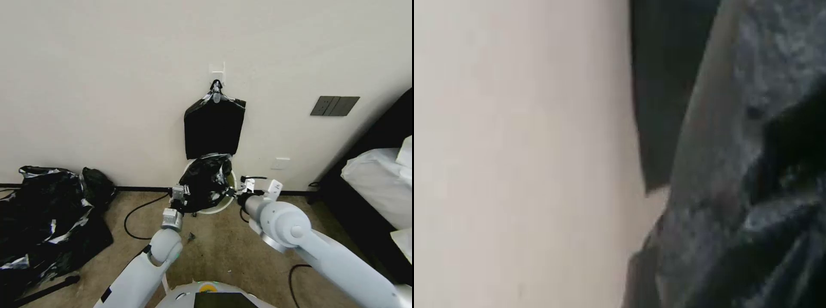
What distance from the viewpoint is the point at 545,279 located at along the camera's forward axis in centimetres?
42.6

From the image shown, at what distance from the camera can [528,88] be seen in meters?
0.384

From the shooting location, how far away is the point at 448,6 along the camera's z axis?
1.194 feet

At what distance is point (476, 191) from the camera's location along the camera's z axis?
39.9 centimetres

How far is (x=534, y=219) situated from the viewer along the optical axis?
41.1 centimetres

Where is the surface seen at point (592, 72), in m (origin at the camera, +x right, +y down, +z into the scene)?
(-0.019, -0.044, 0.384)

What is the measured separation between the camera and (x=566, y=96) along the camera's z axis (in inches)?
15.24

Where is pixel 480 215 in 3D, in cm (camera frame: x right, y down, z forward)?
(-10.7, 3.7, 40.4)

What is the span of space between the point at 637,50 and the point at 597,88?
0.082m

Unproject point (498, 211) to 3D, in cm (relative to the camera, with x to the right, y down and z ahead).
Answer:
(-9.4, 3.5, 40.6)

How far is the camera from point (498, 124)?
1.276 feet

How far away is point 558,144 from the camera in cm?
39.7

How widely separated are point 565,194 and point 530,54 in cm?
8.6

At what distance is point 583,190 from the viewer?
0.407 m
